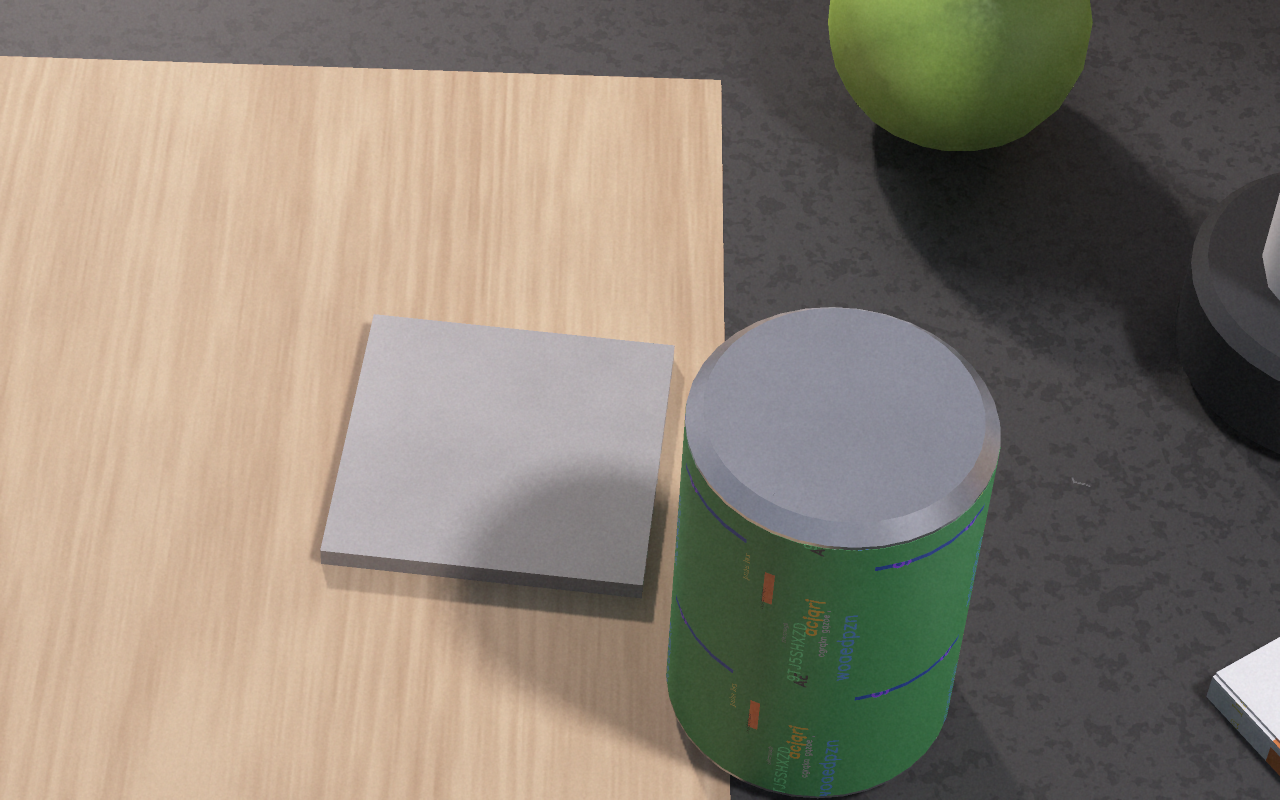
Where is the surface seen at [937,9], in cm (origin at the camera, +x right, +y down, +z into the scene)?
(8.6, -11.3, 85.5)

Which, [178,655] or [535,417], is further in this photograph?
[535,417]

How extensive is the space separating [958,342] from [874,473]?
0.184 meters

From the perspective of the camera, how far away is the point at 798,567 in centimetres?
67.7

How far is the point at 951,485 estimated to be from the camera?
0.677 metres

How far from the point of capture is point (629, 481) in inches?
31.85

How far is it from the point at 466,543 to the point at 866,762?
0.419 ft

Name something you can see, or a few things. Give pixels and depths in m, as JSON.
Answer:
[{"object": "tile", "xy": [502, 456], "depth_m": 0.813}]

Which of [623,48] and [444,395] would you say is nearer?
[444,395]

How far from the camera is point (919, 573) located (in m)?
0.683

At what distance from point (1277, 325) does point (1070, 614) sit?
0.102 metres

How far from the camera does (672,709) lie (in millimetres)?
767

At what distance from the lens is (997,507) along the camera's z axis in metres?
0.816

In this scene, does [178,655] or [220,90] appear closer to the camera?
[178,655]

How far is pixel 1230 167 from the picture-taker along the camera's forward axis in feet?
2.976

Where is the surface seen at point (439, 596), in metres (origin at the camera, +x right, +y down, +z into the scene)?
(-0.053, 0.052, 0.788)

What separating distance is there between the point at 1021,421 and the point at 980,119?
94 millimetres

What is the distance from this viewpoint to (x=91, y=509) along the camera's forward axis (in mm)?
803
